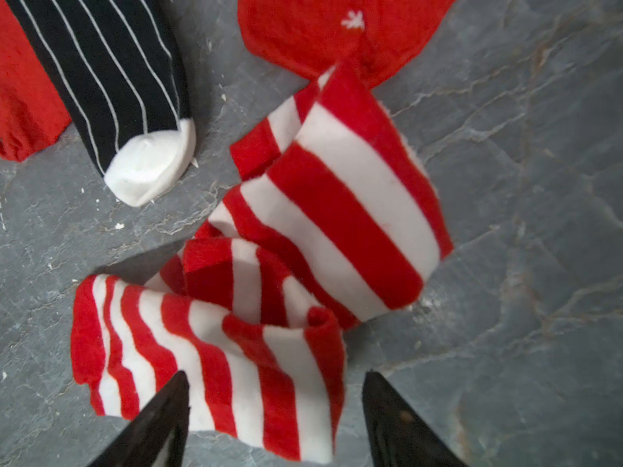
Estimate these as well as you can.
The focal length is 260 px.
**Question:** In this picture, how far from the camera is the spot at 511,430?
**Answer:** about 12.5 cm

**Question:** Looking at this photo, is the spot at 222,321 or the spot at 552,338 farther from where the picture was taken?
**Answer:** the spot at 552,338

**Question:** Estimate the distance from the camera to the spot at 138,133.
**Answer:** about 11.9 cm

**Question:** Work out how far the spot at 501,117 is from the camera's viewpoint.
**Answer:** about 11.3 cm

